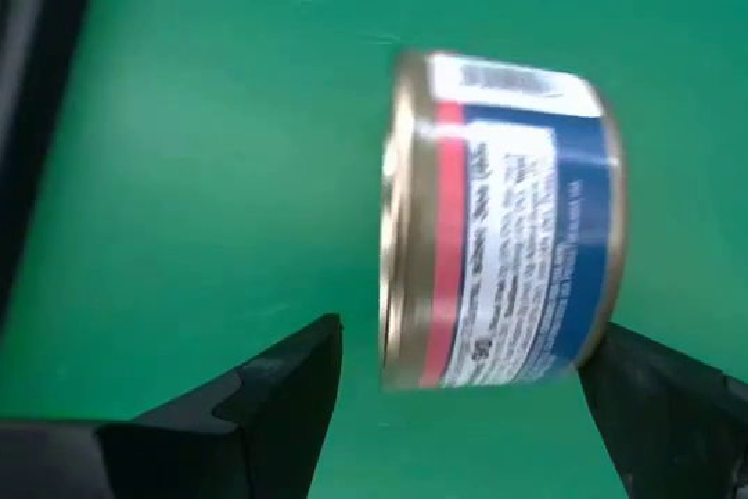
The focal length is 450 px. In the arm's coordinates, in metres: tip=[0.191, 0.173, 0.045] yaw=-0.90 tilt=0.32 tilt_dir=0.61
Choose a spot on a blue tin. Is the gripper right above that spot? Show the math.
Blue tin: at (503, 221)
Going straight down, the gripper lands at: (445, 331)
Offset right in the image ≈ 0.006 m
Offset up in the image ≈ 0.026 m
Image right, in the arm's axes = (cos(yaw), sin(yaw)) = (cos(-0.90), sin(-0.90)) = (0.622, -0.783)
Image up, in the arm's axes = (-sin(yaw), cos(yaw)) = (0.783, 0.622)
Move = offset right × image right + offset up × image up = 0.006 × (0.622, -0.783) + 0.026 × (0.783, 0.622) = (0.024, 0.011) m
Goal = tip + move = (0.191, 0.173) + (0.024, 0.011) = (0.215, 0.184) m
Length of the move = √(0.024² + 0.011²) = 0.026 m
Lined up (within 0.02 m)? 0.026 ≥ 0.02, so no
